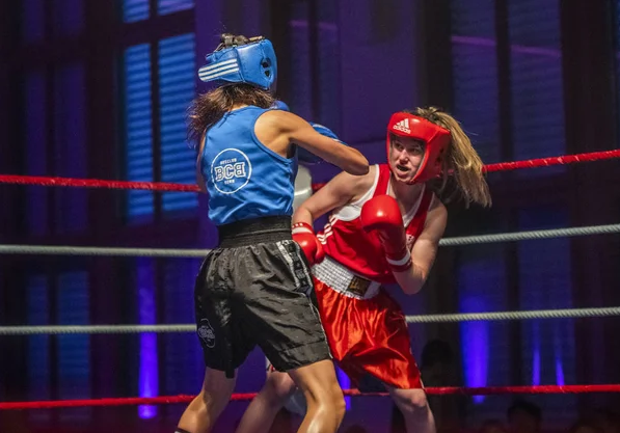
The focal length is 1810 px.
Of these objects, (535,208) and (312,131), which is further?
(535,208)

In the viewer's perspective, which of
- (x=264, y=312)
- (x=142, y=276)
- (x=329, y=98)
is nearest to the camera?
(x=264, y=312)

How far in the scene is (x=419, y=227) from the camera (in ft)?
15.2

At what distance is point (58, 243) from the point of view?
12.5 m

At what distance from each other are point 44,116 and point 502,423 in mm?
6067

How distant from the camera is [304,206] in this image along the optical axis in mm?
4637

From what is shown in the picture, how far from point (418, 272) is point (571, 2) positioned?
3733mm

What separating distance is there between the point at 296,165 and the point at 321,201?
0.68m

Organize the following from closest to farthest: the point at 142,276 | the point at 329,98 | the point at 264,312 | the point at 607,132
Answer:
the point at 264,312, the point at 607,132, the point at 329,98, the point at 142,276

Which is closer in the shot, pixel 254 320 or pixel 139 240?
pixel 254 320

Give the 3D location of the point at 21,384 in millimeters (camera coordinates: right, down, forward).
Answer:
(-2005, 1168, 12548)

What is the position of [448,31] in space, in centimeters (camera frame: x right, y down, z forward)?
(64, -86, 840)

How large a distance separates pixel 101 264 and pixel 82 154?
92 cm

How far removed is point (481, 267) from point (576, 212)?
0.82m

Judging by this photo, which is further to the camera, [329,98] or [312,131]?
[329,98]

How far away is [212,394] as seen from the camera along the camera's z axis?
12.6 feet

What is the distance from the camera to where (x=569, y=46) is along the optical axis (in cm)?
787

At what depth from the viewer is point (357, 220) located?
4614mm

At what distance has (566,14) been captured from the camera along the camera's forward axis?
7969 millimetres

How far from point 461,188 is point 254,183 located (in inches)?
43.3

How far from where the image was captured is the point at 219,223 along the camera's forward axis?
3844 mm

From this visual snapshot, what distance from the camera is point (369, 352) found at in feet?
14.8

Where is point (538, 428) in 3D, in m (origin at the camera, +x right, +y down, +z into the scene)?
(0.90, 0.83, 7.09)
